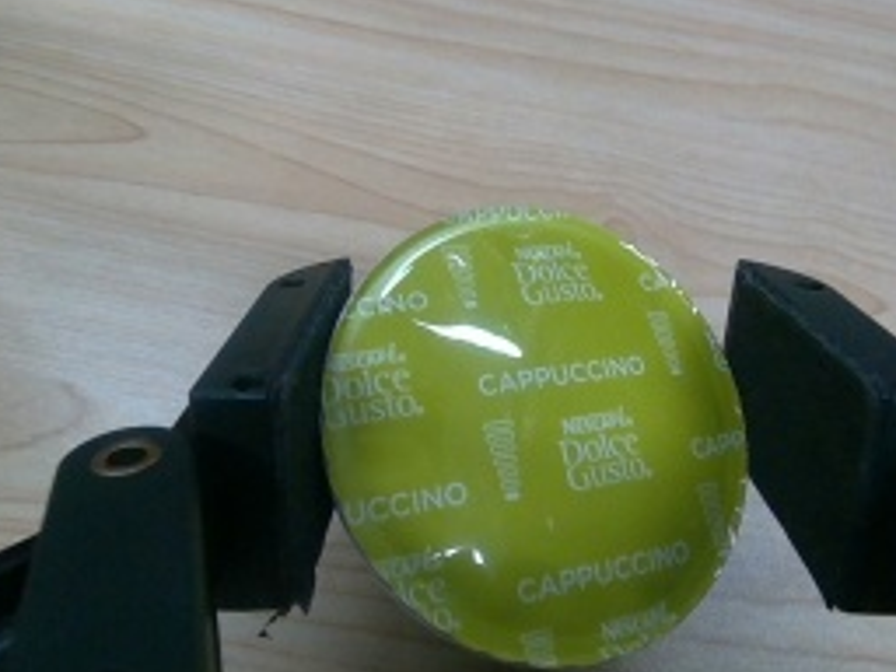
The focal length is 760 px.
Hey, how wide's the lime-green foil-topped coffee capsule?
44 mm

